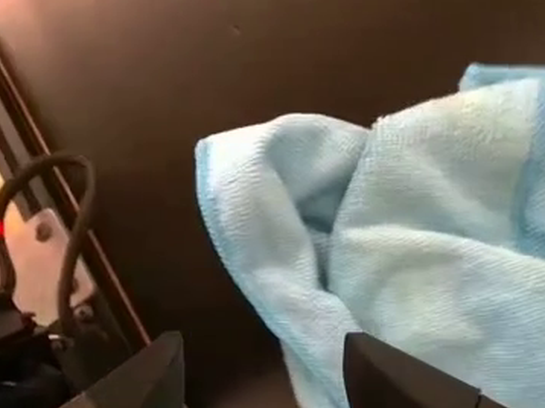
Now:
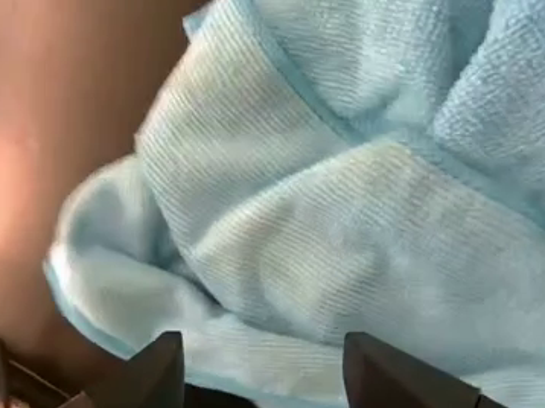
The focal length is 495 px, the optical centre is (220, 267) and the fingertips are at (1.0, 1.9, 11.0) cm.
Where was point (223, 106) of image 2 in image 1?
[466, 153]
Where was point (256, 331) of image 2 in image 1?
[353, 321]
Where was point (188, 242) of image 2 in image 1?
[347, 222]
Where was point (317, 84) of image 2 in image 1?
[533, 193]
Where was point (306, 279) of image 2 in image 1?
[420, 316]
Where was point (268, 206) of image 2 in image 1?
[436, 246]
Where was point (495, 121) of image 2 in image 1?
out of view
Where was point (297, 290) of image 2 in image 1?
[406, 317]
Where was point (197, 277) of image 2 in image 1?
[327, 250]
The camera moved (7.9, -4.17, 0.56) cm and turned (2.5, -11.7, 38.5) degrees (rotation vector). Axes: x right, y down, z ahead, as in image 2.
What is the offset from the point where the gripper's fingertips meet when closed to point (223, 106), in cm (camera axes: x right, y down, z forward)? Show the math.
Match in image 1: (466, 153)
Lens distortion: small
Corrected for the turn = (466, 153) rotated by (-2.5, 11.7, -38.5) degrees = (457, -11)
Shift in x = 457 − 223 = 234 px
Pixels from centre = 457 − 220 = 237 px
Depth = (focal length × move right − pixels from centre × move ahead) / shift = (495 × 7.9 − 237 × 0.56) / 234 = (3910.5 − 132.72) / 234 = 3777.78 / 234 = 16.1 cm
Right of the camera = (x − centre x) × depth / focal length = (223 − 220) × 16.1 / 495 = 0.1 cm
Down from the camera = (y − centre y) × depth / focal length = (106 − 267) × 16.1 / 495 = -5.2 cm
From the fingertips = (right, down, depth) − fingertips = (0.1, -5.2, 16.1) − (1.0, 1.9, 11.0) = (-0.9, -7.1, 5.1) cm
Is that point where the fingertips would close? no
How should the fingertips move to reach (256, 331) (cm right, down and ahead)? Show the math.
Match in image 1: (353, 321)
Lens distortion: small
Corrected for the turn = (353, 321) rotated by (-2.5, 11.7, -38.5) degrees = (475, 209)
Shift in x = 475 − 256 = 219 px
Pixels from centre = 475 − 220 = 255 px
Depth = (focal length × move right − pixels from centre × move ahead) / shift = (495 × 7.9 − 255 × 0.56) / 219 = (3910.5 − 142.8) / 219 = 3767.7 / 219 = 17.2 cm
Right of the camera = (x − centre x) × depth / focal length = (256 − 220) × 17.2 / 495 = 1.3 cm
Down from the camera = (y − centre y) × depth / focal length = (331 − 267) × 17.2 / 495 = 2.2 cm
From the fingertips = (right, down, depth) − fingertips = (1.3, 2.2, 17.2) − (1.0, 1.9, 11.0) = (0.3, 0.3, 6.2) cm
Is that point where the fingertips would close? no
